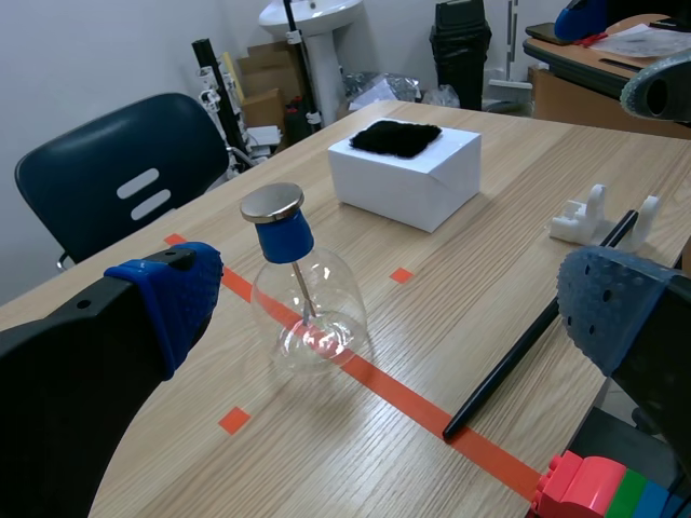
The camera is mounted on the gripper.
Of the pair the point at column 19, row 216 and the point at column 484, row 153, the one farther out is the point at column 19, row 216.
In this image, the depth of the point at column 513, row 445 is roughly 29.4 cm.
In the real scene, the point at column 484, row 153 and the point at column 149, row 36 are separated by 185.8 cm, point to point.
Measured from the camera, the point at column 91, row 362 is 7.8 cm away.
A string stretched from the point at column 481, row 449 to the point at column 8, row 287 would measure 135.9 cm.
